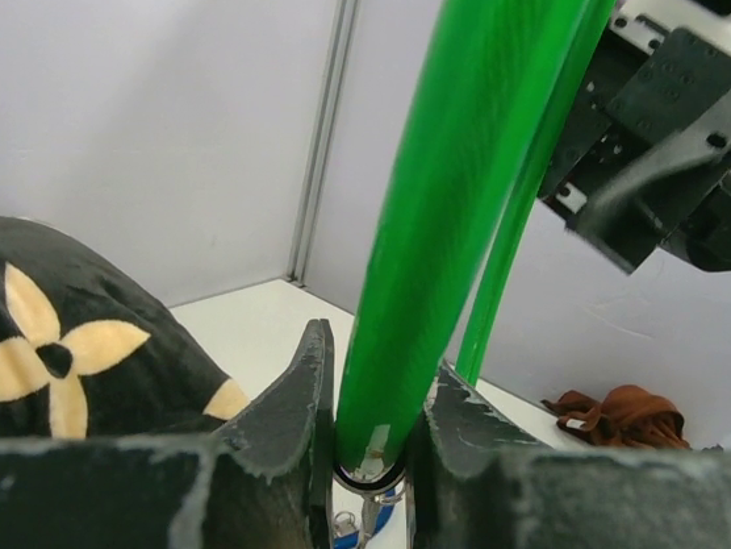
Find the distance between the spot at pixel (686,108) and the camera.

0.242 metres

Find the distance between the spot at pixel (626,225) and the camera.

0.230 metres

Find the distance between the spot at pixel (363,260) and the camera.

1.065 metres

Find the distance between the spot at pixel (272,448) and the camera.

0.073 metres

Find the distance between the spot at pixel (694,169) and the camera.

0.228 metres

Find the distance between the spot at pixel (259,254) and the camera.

1.049 metres

